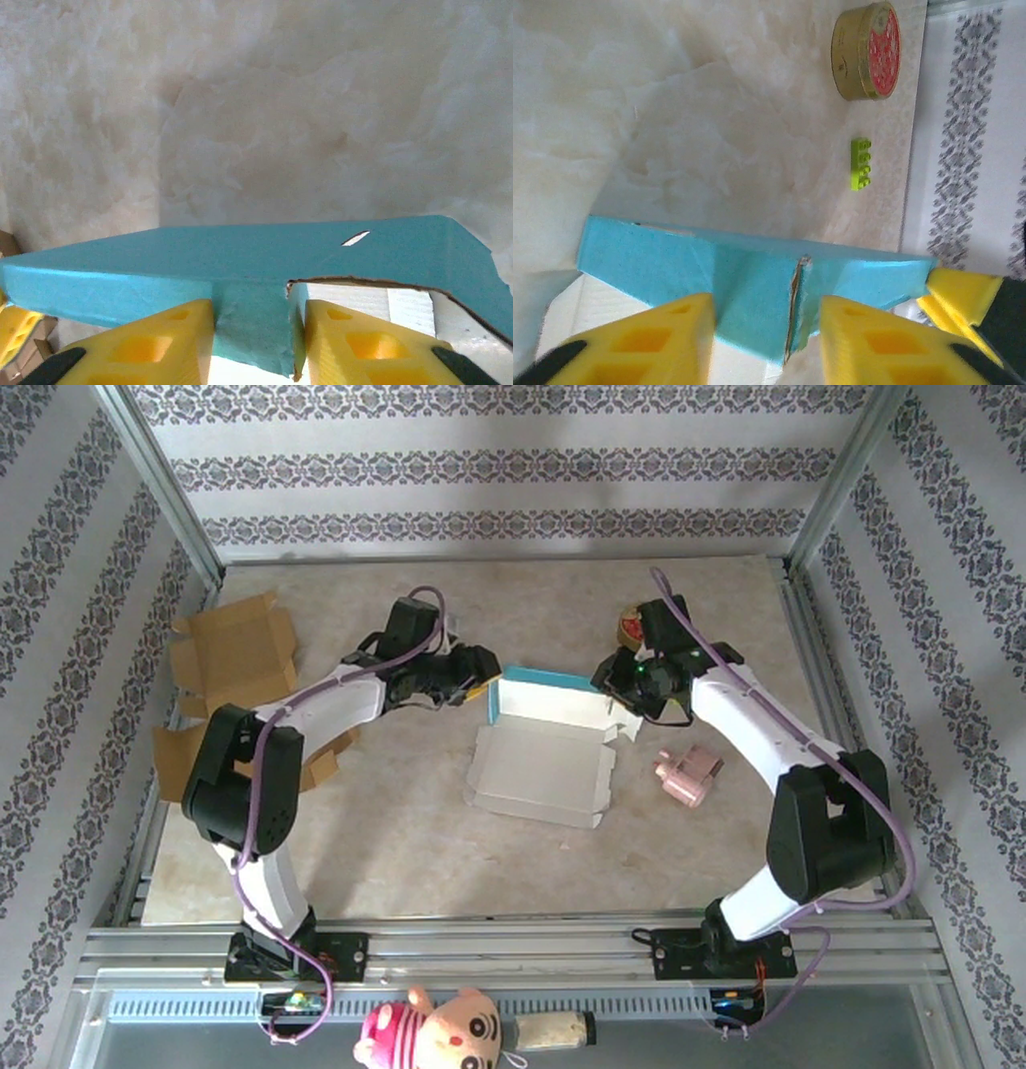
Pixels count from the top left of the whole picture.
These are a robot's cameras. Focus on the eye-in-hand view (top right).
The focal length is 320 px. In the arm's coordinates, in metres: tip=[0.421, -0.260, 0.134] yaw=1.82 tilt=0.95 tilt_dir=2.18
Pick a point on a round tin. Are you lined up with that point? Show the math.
Round tin: pixel (866, 49)
Where the gripper would land, going straight down: (766, 310)
Offset right in the image ≈ 0.247 m
Offset up in the image ≈ 0.138 m
Image right, in the arm's axes = (cos(yaw), sin(yaw)) = (cos(1.82), sin(1.82)) = (-0.247, 0.969)
Image up, in the arm's axes = (-sin(yaw), cos(yaw)) = (-0.969, -0.247)
Move = offset right * image right + offset up * image up = 0.247 * (-0.247, 0.969) + 0.138 * (-0.969, -0.247) = (-0.195, 0.205) m
Goal = tip + move = (0.421, -0.260) + (-0.195, 0.205) = (0.226, -0.055) m
Distance to move = sqrt((-0.195)^2 + 0.205^2) = 0.283 m
Lined up (within 0.02 m)? 0.283 >= 0.02, so no
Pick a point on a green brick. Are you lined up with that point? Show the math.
Green brick: pixel (861, 164)
Where the gripper would land, going straight down: (766, 310)
Offset right in the image ≈ 0.320 m
Offset up in the image ≈ 0.023 m
Image right, in the arm's axes = (cos(yaw), sin(yaw)) = (cos(1.82), sin(1.82)) = (-0.247, 0.969)
Image up, in the arm's axes = (-sin(yaw), cos(yaw)) = (-0.969, -0.247)
Move = offset right * image right + offset up * image up = 0.320 * (-0.247, 0.969) + 0.023 * (-0.969, -0.247) = (-0.101, 0.304) m
Goal = tip + move = (0.421, -0.260) + (-0.101, 0.304) = (0.320, 0.044) m
Distance to move = sqrt((-0.101)^2 + 0.304^2) = 0.320 m
Lined up (within 0.02 m)? 0.320 >= 0.02, so no
